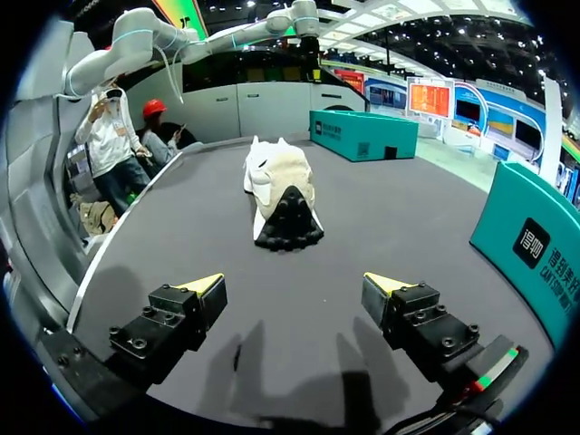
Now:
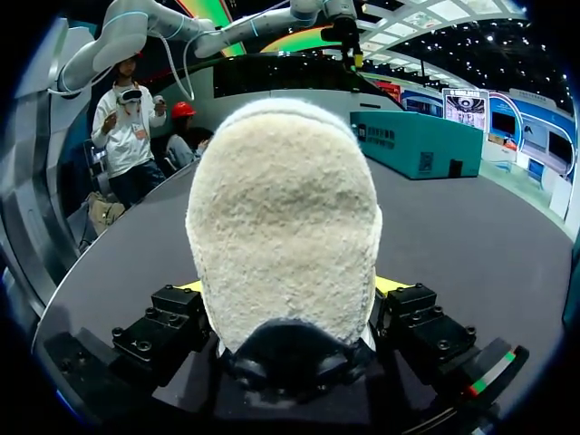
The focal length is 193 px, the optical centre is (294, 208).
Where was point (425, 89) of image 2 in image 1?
[389, 77]
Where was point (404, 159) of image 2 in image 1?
[347, 147]
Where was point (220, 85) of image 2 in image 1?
[189, 80]
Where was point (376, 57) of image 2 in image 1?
[341, 46]
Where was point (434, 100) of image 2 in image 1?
[398, 87]
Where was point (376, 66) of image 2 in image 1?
[341, 54]
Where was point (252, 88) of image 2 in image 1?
[219, 82]
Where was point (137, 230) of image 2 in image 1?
[164, 206]
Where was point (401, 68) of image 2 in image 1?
[367, 56]
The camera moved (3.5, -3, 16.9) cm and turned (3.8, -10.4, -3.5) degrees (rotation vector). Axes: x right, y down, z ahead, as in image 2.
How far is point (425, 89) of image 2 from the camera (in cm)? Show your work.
Same point in image 1: (389, 77)
Lens distortion: too large to triangulate
Estimated depth ≈ 390.8 cm
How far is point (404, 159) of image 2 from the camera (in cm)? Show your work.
Same point in image 1: (347, 147)
Lens distortion: too large to triangulate
Estimated depth ≈ 35.6 cm
